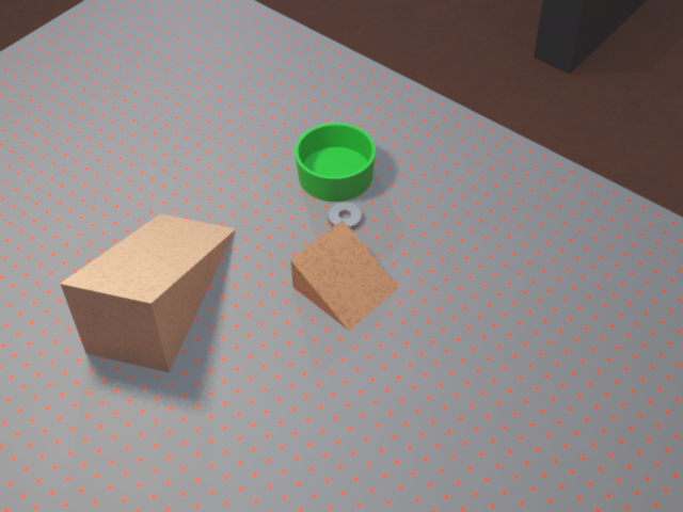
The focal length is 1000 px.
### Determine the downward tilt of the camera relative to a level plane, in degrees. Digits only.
50

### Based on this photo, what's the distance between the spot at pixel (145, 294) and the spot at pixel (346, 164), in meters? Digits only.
0.318

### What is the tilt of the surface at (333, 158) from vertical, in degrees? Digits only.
90

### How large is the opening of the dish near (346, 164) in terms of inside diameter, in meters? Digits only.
0.079

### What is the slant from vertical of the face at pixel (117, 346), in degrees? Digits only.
0

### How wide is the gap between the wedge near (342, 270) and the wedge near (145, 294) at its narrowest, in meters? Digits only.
0.081

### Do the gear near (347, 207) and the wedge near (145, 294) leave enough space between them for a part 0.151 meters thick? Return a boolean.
False

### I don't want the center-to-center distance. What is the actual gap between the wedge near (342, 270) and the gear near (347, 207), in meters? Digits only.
0.021

